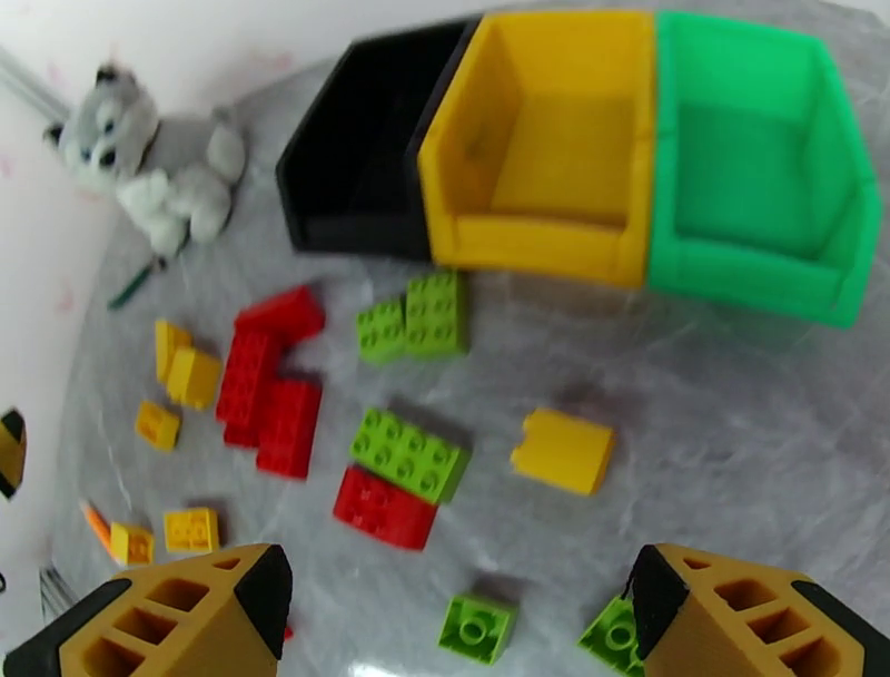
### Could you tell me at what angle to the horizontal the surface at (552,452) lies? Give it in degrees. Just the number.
1

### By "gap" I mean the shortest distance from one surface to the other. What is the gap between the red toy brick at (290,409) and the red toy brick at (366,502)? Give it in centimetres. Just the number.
4

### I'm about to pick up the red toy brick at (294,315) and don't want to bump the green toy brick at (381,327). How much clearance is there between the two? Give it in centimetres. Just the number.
4

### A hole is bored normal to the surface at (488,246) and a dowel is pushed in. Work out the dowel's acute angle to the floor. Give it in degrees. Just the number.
52

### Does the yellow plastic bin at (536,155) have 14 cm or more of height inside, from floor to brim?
no

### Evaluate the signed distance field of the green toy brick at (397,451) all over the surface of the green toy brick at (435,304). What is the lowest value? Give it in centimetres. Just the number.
4

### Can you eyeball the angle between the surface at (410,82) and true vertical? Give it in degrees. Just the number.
11

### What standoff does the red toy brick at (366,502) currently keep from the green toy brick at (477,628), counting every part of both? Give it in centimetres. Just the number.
4

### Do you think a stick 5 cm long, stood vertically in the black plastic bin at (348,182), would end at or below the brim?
yes

